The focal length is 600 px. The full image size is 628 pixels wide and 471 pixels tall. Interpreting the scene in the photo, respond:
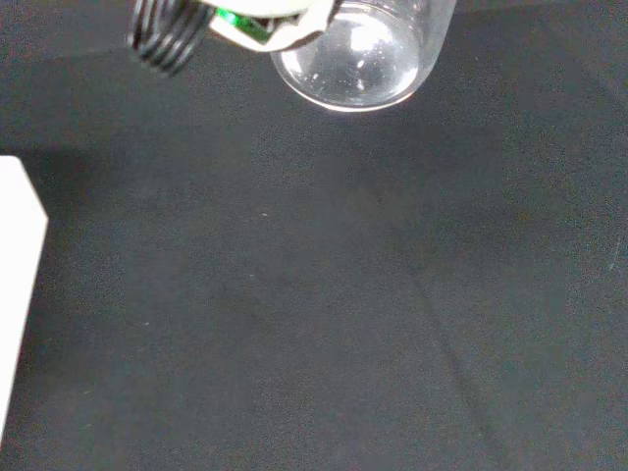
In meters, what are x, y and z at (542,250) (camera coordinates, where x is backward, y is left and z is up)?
(-0.360, -0.134, -0.009)

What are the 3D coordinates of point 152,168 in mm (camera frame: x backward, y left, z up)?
(-362, 99, 41)

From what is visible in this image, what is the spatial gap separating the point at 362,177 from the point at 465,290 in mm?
96

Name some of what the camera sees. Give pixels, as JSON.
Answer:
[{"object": "beaker", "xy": [357, 55]}]

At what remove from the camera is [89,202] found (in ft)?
1.124

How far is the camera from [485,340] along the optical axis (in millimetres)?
319

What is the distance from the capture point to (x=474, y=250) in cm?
35.4

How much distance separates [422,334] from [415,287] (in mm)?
29

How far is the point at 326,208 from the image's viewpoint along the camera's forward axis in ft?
1.180

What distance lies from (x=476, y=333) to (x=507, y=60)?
243mm

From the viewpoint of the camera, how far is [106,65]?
0.411 meters

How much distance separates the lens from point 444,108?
42.3 centimetres

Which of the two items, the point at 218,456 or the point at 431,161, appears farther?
the point at 431,161

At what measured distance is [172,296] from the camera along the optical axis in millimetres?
313

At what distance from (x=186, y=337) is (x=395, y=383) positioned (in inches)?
4.21

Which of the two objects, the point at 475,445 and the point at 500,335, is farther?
the point at 500,335

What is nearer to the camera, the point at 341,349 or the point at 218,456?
the point at 218,456

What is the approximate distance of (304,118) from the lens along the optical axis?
0.402m
